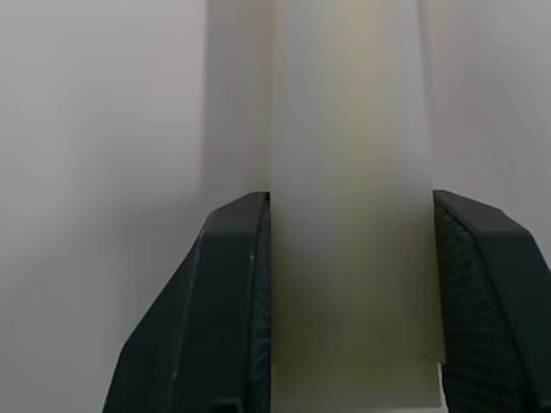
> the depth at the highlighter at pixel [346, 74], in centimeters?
9.3
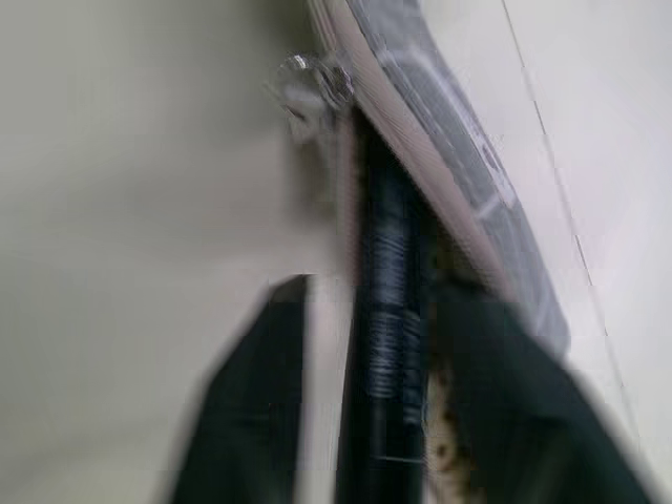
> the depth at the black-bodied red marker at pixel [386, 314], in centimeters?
9.1
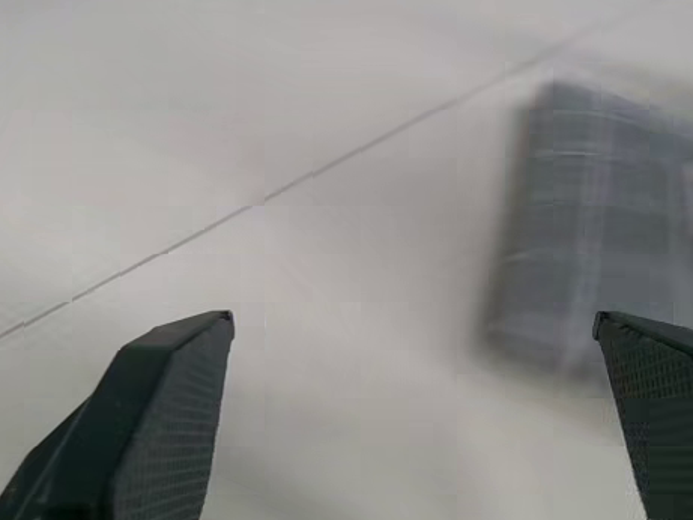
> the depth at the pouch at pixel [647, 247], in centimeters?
25.1
